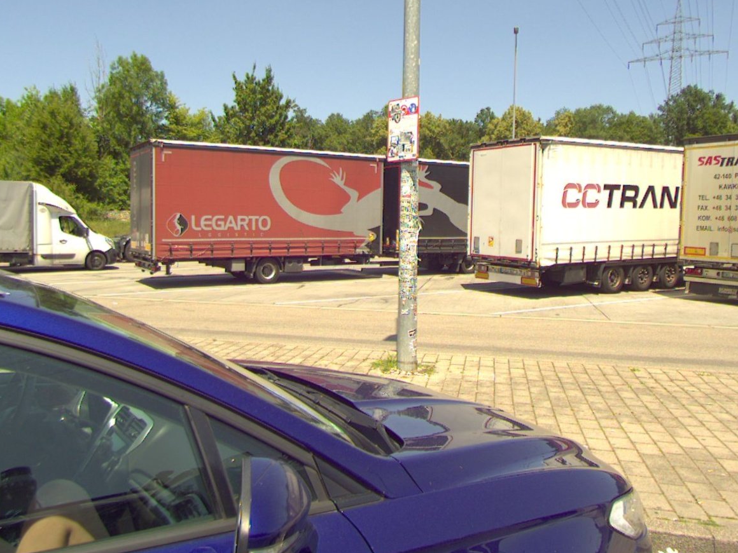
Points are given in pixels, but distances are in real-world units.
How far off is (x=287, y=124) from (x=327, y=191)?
26770 mm

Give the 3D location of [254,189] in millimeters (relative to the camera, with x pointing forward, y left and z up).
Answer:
(18530, 3470, 2497)

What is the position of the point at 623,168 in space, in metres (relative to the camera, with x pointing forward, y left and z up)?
(17.91, -7.06, 2.93)

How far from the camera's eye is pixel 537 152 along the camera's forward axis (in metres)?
16.0

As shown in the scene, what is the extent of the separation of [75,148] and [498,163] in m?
28.1

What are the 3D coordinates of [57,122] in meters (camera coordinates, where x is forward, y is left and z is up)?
(35.25, 18.31, 8.67)

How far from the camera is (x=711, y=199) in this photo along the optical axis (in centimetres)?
1624

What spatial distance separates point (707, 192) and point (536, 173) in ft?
14.0

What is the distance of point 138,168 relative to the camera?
57.1 feet

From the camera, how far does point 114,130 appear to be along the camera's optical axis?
3910cm

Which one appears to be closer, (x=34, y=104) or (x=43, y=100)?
(x=34, y=104)

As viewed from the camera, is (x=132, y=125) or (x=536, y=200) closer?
(x=536, y=200)

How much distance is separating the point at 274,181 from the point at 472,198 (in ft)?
19.4

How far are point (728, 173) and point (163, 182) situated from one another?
47.5ft

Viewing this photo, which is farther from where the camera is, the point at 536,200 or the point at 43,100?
the point at 43,100

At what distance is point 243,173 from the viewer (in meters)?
18.3

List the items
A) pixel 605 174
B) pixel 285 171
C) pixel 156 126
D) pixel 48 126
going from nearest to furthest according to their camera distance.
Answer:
1. pixel 605 174
2. pixel 285 171
3. pixel 48 126
4. pixel 156 126

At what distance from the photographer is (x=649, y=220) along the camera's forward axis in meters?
18.8

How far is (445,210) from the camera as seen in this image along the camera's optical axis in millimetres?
22918

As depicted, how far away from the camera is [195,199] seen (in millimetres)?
17507

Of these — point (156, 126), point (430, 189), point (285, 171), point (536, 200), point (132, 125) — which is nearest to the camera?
point (536, 200)

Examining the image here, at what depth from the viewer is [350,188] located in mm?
20392

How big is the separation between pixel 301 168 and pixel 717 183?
37.0ft
